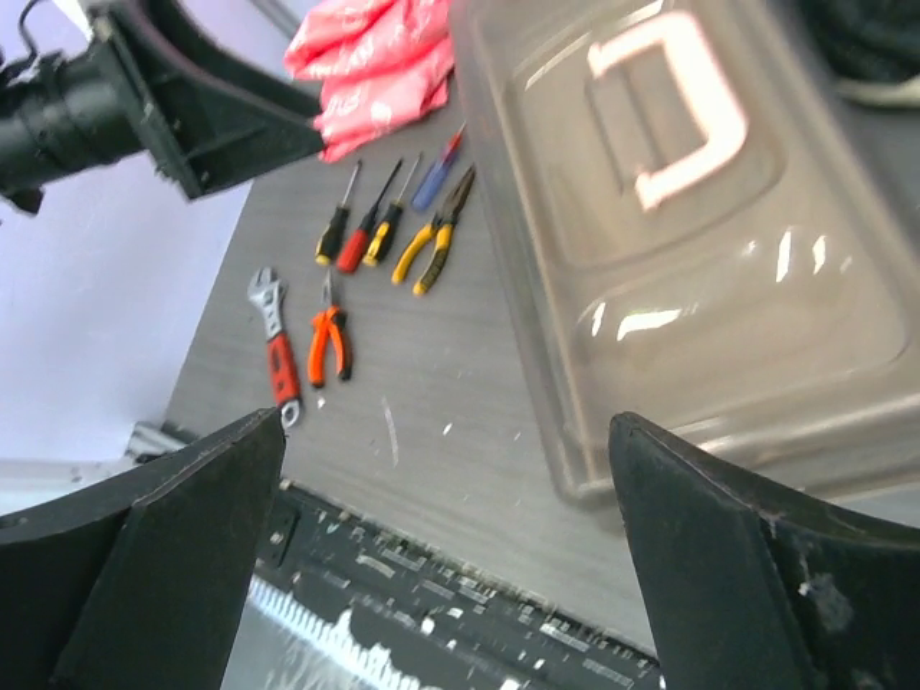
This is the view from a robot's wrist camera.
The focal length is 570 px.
Looking at the image, how far left or right of the fingertips is the toolbox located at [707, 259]? In mm, please. No need to be exact. Tell me briefly. Probably 126 mm right.
Lateral offset, tool tip to the pale pink handle? In mm, please. No need to be exact. Reply in plain English. 128 mm right to line up with the pale pink handle.
how much further forward from fingertips to the pale pink handle
In mm, please. No need to be exact. Tell me briefly. Around 263 mm forward.
how far ahead along the gripper direction is the toolbox
In mm, please. No need to be exact. Tell me briefly. Close to 127 mm.
